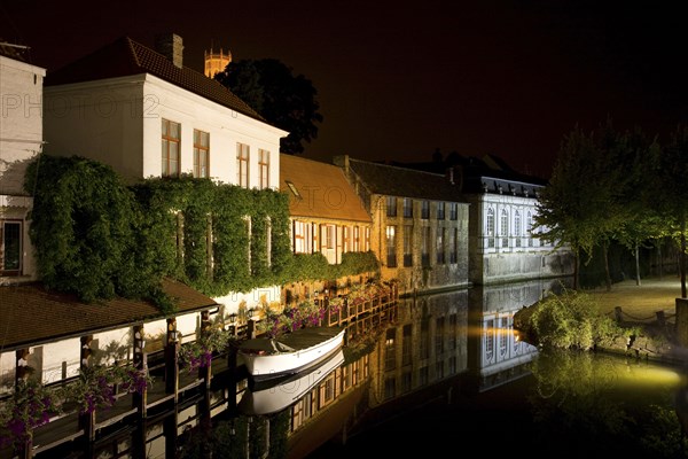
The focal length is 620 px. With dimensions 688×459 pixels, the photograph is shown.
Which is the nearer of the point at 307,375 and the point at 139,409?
the point at 139,409

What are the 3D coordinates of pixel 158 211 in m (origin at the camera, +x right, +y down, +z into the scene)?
(-5.43, -0.52, 18.31)

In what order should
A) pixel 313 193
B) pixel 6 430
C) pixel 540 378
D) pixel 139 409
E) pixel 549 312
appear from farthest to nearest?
pixel 313 193, pixel 549 312, pixel 540 378, pixel 139 409, pixel 6 430

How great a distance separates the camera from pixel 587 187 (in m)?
31.3

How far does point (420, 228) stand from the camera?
4600 centimetres

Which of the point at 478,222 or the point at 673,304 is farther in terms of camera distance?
the point at 478,222

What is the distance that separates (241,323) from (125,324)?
28.5ft

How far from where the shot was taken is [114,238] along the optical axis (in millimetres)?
16359

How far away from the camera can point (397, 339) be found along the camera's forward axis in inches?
1078

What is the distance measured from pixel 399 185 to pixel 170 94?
88.5 feet

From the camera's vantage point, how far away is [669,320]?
75.4ft

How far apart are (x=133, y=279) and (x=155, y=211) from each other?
2.32m

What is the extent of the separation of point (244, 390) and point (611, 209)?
855 inches

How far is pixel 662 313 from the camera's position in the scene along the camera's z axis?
71.8 ft

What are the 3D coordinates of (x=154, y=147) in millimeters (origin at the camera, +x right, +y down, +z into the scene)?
(-5801, -2506, 19094)

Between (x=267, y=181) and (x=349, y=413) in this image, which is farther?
(x=267, y=181)

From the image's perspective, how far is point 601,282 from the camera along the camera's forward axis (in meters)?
50.1

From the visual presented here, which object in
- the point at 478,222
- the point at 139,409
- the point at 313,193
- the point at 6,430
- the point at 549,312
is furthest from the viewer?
the point at 478,222

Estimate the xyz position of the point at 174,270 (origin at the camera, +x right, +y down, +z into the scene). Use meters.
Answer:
(-5.25, 1.26, 19.41)

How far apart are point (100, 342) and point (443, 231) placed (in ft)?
120

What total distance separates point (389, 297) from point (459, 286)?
1497 cm

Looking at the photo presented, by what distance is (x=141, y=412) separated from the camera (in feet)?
46.7

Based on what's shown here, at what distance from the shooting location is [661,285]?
39.6 m
